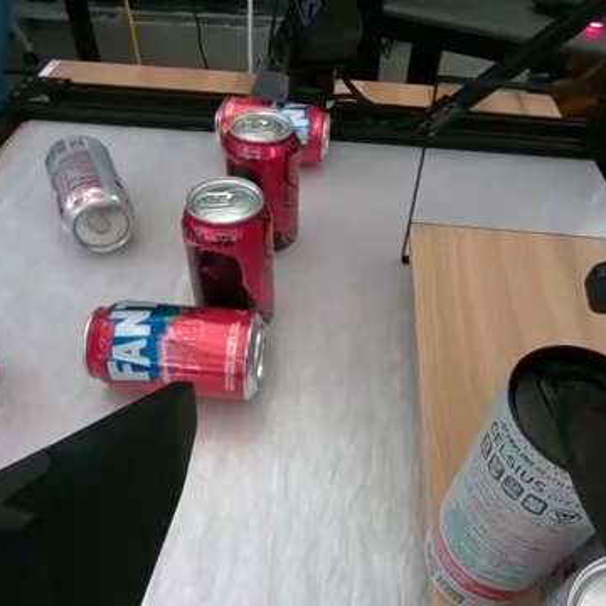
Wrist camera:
<question>If pixel rows were numbered from the bottom of the photo upward, which of the silver Diet Coke can at (512, 524) or the red Fanta can at (157, 344) would sit on a lower-numbered row?</question>
<answer>the silver Diet Coke can</answer>
<question>If a gradient fades the image to black at its top edge, which of the red Fanta can at (157, 344) or the silver Diet Coke can at (512, 524) would be dimmed more?</question>
<answer>the red Fanta can</answer>
<question>If the photo were rotated a quarter turn counterclockwise, would the silver Diet Coke can at (512, 524) end up nearer the top or bottom?</question>
<answer>top</answer>
<question>If the two objects were slid sideways until they lined up along the camera's line of sight, which would block the other from view, the silver Diet Coke can at (512, 524) or the red Fanta can at (157, 344)?</question>
<answer>the silver Diet Coke can</answer>
<question>If the camera focused exactly on the silver Diet Coke can at (512, 524), would the red Fanta can at (157, 344) be blurred because it lies in front of the focus or behind the focus?</question>
<answer>behind the focus</answer>
<question>If someone slid the silver Diet Coke can at (512, 524) farther out on the gripper's same side, would it move right or left as seen by the camera?</question>
<answer>right</answer>
